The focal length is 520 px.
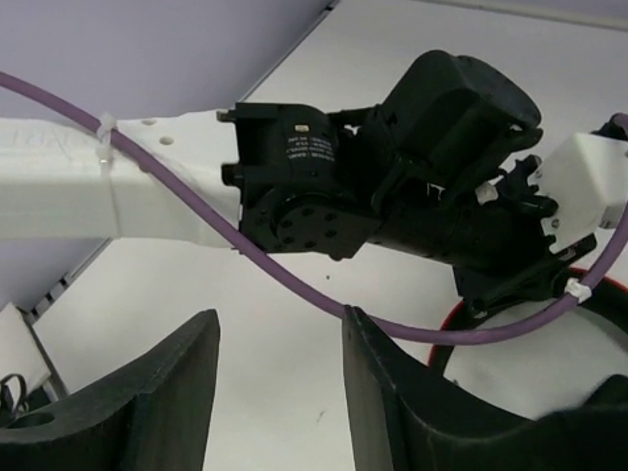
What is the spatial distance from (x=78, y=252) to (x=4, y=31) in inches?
12.42

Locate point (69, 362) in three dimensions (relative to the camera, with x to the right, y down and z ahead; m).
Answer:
(-0.304, 0.157, 0.631)

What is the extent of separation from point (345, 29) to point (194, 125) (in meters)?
0.578

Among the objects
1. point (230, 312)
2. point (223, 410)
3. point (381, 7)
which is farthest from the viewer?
point (381, 7)

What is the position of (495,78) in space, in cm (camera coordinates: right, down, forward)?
(9.1, -7.9, 26.7)

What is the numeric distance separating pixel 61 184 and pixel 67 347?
475mm

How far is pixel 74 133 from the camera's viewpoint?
0.845ft

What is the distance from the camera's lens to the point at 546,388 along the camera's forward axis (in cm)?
39.7

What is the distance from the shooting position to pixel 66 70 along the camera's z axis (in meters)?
0.669

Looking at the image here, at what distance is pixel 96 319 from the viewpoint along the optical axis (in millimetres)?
651

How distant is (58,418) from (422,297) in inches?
17.14

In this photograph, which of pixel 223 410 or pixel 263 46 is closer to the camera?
pixel 223 410

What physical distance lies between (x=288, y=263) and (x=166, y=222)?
0.309 metres

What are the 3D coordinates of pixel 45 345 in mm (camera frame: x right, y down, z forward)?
(-352, 144, 665)

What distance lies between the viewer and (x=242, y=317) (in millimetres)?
558

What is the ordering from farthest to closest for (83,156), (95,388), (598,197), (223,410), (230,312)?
(230,312)
(223,410)
(598,197)
(83,156)
(95,388)

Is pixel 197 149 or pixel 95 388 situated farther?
pixel 197 149

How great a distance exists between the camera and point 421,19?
0.722 meters

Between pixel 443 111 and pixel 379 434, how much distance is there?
0.206 m

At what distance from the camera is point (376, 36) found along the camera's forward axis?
74.3 cm

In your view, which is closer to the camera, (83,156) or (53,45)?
(83,156)

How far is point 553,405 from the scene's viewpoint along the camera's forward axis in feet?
1.274

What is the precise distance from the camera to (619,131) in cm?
29.0
